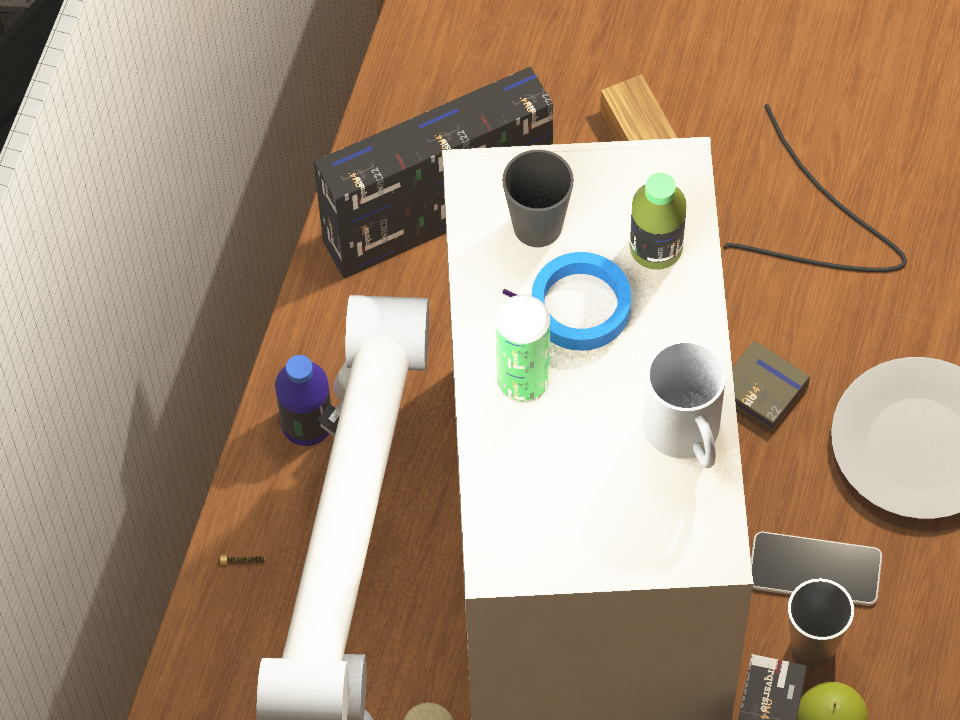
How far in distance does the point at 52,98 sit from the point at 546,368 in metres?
0.605

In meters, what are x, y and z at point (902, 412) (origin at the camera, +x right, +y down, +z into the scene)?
(0.497, 0.062, 3.733)

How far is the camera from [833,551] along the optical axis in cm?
364.8

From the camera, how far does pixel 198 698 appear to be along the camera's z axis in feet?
11.762

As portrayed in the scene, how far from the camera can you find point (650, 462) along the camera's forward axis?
124.08 inches

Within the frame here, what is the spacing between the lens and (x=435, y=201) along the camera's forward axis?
12.388 feet

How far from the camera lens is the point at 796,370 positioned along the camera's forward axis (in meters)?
3.734

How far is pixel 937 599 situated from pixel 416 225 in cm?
76.1

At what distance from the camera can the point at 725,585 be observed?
3.090m

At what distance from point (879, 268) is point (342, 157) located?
66.6cm

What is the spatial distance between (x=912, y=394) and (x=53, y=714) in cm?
113.4

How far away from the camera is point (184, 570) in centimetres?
365.7

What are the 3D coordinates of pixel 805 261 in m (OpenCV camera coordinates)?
(0.392, -0.119, 3.826)

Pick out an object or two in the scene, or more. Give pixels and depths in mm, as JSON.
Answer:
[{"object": "plate", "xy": [903, 436], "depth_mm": 3718}, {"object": "bolt", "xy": [240, 559], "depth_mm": 3653}]

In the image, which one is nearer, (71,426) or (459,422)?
(459,422)

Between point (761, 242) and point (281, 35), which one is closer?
point (761, 242)

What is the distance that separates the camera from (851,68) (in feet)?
12.980

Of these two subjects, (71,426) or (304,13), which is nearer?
(71,426)
